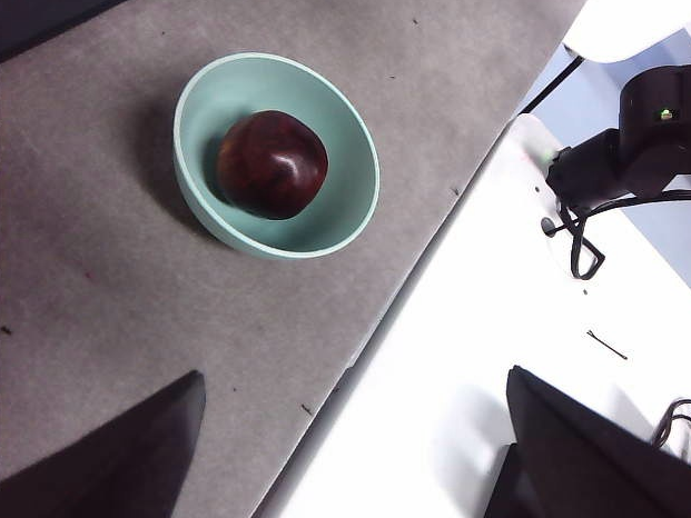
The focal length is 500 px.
depth from camera for the plum at (273, 165)
I need it in m.
0.272 m
Say how far the plum at (273, 165) is from the bowl at (355, 160). I need it in m.
0.065 m
Estimate depth: the point at (174, 78). I need it in m.
0.318 m
Find the distance between the bowl at (355, 160) and the camera. I need it in m.
0.318 m
Between the point at (240, 431) and the point at (114, 222), what's the distance, in m?
0.133 m
